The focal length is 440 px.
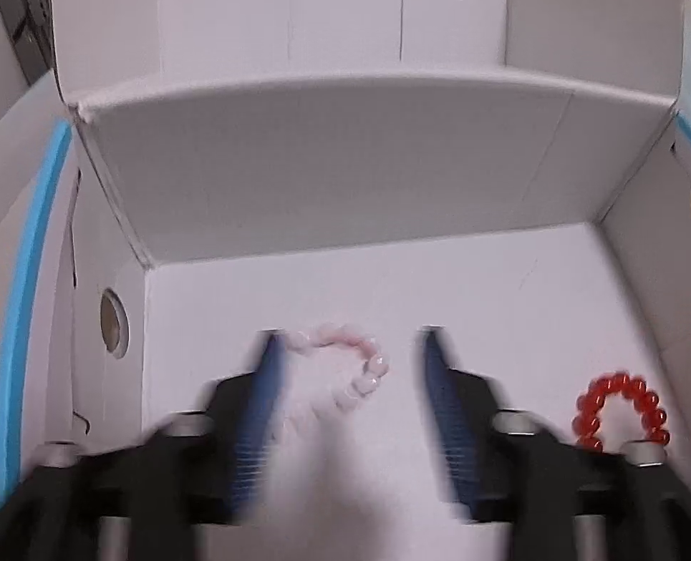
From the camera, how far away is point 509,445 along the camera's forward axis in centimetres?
7.5

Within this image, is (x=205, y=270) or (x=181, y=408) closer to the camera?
(x=181, y=408)

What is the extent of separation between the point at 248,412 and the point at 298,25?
35.9 cm

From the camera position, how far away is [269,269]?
255 mm

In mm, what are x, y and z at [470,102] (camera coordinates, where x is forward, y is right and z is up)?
(186, 58, 82)

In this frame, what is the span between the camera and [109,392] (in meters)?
0.176

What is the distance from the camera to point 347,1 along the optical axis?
0.339 metres

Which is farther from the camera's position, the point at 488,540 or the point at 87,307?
the point at 488,540

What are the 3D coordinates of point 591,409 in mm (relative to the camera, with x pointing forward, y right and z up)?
(218, 140, -78)

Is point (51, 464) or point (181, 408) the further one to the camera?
point (181, 408)

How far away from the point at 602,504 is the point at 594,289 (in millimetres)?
241

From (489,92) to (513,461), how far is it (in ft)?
0.545

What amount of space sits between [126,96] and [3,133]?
0.295 meters

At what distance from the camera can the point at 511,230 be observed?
283mm

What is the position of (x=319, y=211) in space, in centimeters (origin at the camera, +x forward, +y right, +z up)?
(23.4, -1.4, 3.7)

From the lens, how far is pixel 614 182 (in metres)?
0.255

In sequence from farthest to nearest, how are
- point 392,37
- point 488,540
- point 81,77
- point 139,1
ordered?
1. point 392,37
2. point 139,1
3. point 488,540
4. point 81,77

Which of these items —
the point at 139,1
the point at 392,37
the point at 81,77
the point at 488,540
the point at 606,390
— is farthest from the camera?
the point at 392,37

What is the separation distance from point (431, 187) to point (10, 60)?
0.810m

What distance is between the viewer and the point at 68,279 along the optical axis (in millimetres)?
147

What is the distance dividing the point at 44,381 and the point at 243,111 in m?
0.130

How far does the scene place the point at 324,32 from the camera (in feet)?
1.148

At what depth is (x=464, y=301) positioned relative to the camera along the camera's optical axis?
0.256 metres
